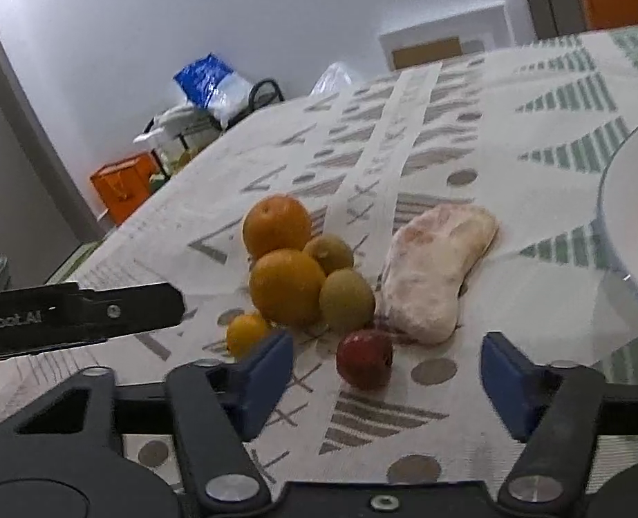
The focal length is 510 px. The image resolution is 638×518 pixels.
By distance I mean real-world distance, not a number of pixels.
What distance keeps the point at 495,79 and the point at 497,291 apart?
26.1 centimetres

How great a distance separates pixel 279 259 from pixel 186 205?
0.233 m

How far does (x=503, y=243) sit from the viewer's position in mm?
236

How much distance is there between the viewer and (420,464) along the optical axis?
0.165m

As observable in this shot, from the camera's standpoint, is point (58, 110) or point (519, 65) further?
point (58, 110)

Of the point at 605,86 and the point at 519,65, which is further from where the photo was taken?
the point at 519,65

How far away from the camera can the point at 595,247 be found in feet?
0.673

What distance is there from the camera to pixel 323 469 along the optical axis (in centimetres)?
18.0

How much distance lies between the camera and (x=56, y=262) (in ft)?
8.387

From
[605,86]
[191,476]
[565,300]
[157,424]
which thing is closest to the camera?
[191,476]

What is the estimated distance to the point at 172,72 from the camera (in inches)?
81.22

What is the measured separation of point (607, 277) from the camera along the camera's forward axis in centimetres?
19.0

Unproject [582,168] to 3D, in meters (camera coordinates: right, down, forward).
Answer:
(0.144, -0.048, 0.254)

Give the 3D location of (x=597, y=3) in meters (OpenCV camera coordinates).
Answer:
(0.342, -0.318, 0.517)

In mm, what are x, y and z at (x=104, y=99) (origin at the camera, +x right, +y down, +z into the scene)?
(-1074, -752, 2300)

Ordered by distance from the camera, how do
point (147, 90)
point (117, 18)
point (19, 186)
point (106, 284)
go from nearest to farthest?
point (106, 284), point (117, 18), point (147, 90), point (19, 186)

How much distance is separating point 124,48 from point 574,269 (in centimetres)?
231.8

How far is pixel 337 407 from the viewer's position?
0.666ft

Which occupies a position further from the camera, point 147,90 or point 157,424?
point 147,90

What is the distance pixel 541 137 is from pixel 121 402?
29.1 centimetres

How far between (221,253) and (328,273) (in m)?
0.108

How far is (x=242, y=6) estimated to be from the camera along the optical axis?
1.766m

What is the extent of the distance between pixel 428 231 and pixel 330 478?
0.127 meters
